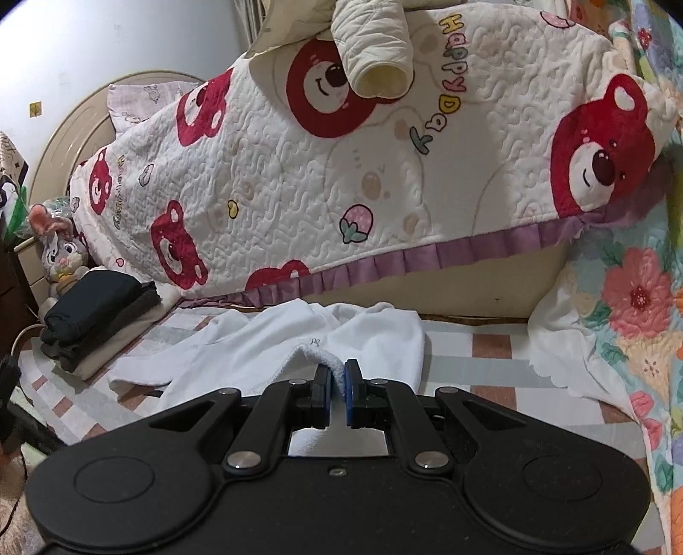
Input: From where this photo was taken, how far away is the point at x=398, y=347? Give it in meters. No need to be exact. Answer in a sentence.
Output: I'd estimate 0.52 meters.
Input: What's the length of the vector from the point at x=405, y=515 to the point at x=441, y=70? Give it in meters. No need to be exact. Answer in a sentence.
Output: I get 0.55 meters.
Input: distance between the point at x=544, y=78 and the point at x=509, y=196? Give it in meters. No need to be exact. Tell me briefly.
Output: Looks like 0.21 meters.
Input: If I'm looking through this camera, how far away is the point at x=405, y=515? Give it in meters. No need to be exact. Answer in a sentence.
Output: I'd say 0.04 meters.
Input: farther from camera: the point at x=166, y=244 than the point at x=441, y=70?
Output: Yes.
